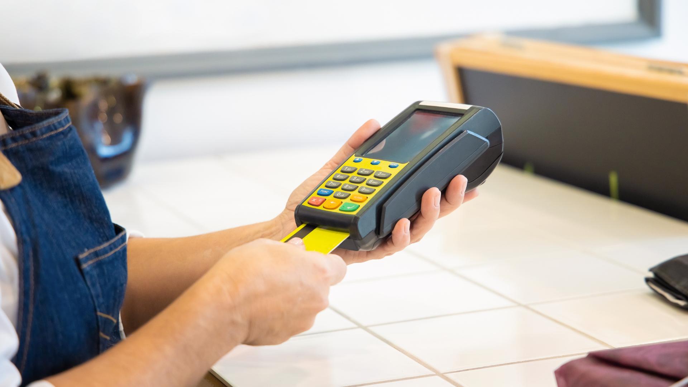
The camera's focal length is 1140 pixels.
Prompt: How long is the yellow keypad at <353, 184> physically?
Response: 8.3 centimeters

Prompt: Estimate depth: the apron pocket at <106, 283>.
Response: 78.2 centimeters

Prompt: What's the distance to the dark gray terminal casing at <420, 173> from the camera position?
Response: 85.3 centimeters

